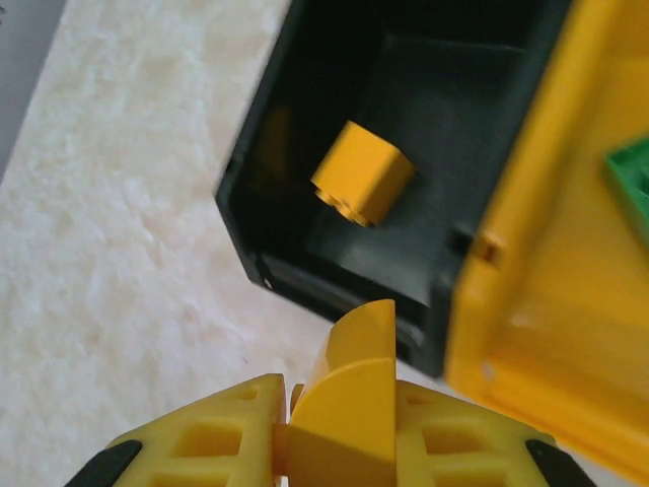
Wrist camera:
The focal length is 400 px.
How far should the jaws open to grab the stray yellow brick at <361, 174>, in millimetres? 44 millimetres
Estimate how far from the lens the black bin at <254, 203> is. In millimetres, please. 201 millimetres
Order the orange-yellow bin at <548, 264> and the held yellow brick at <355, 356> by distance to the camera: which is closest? The held yellow brick
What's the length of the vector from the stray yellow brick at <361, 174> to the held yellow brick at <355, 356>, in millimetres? 148 millimetres
